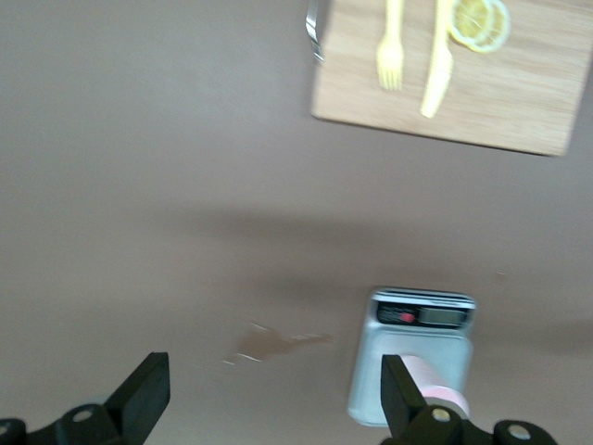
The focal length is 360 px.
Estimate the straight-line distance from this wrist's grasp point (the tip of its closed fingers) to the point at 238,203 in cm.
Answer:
30.2

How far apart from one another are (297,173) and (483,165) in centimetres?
24.1

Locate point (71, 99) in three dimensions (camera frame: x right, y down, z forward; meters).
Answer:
(-0.257, -0.143, 0.402)

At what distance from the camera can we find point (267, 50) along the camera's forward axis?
16.06 inches

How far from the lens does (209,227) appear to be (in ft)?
1.472

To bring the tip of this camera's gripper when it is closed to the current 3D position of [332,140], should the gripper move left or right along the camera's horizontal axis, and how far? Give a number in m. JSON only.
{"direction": "right", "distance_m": 0.050}

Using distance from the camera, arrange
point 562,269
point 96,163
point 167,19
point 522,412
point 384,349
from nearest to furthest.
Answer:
1. point 167,19
2. point 96,163
3. point 384,349
4. point 562,269
5. point 522,412

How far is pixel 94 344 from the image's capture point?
47.0 cm

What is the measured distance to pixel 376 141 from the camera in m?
0.443

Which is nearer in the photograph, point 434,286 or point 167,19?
point 167,19

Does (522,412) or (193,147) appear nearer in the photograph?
(193,147)

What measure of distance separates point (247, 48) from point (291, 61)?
0.168 ft

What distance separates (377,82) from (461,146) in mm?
137

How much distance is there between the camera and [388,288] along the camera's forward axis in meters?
0.475

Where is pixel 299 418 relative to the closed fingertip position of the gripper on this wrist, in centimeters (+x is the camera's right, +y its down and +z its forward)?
(1.1, 22.0, 36.0)

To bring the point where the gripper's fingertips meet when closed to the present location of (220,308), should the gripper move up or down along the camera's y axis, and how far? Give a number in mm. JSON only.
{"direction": "down", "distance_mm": 46}

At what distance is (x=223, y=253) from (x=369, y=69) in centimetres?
28.3

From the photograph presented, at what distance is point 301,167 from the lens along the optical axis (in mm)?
442

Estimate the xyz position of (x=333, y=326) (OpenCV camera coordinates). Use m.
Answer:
(0.046, 0.138, 0.496)

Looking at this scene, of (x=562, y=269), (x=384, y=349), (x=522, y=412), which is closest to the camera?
(x=384, y=349)

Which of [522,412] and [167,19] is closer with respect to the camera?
[167,19]

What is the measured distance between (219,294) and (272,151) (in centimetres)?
19.7

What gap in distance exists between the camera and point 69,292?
45.2 cm

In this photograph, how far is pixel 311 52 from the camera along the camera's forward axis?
412mm

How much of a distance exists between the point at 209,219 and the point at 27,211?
0.215m

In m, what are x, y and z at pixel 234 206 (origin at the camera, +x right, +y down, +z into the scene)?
(-0.080, -0.025, 0.446)

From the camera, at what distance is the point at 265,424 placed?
0.521 m
